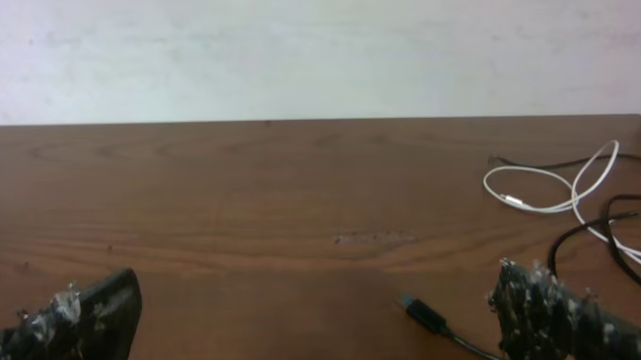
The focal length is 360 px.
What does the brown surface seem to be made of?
Wood or wood laminate

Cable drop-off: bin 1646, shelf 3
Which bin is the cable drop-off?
Bin 1646

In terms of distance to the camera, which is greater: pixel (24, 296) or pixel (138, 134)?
Pixel (138, 134) is further.

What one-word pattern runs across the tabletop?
Grain

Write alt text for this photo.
Black and white cables lie on a brown table against a pale wall, with dark gripper fingers at the edges.

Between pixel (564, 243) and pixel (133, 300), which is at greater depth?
Looks like pixel (564, 243).

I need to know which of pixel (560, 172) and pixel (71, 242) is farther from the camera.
That would be pixel (560, 172).

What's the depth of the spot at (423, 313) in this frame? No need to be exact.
Close to 28cm.

